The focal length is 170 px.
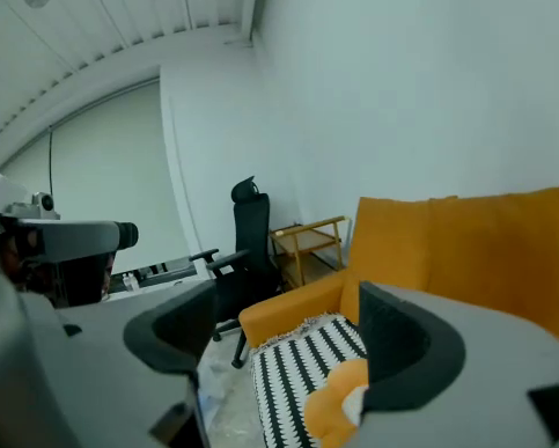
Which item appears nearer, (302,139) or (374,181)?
(374,181)

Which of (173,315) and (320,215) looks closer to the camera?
(173,315)

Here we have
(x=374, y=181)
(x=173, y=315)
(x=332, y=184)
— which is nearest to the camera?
(x=173, y=315)

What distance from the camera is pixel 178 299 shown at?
63 mm

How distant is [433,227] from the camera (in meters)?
0.345

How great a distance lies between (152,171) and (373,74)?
1.830 meters

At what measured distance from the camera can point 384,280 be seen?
0.492 metres

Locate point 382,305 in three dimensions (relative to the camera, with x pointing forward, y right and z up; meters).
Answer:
(0.068, 0.044, -0.036)

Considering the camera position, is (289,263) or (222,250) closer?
(289,263)

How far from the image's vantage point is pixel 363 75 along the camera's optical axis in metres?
0.468

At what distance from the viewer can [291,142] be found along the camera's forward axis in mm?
1278

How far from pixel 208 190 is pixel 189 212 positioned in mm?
249

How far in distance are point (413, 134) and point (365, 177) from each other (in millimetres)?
285

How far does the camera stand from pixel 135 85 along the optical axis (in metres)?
1.210

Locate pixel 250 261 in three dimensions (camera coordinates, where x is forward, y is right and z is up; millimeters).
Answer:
(1195, -197, -255)

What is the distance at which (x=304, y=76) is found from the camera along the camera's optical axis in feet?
2.649

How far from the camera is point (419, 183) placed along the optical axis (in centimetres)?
43.9

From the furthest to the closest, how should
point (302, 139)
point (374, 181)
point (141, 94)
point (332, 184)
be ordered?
1. point (141, 94)
2. point (302, 139)
3. point (332, 184)
4. point (374, 181)

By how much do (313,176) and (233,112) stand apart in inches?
37.28

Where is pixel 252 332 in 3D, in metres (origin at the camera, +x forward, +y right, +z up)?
(0.659, -0.107, -0.439)

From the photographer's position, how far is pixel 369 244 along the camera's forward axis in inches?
22.92

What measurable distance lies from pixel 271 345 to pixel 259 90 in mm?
1863

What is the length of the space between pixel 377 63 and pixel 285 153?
109.6 centimetres
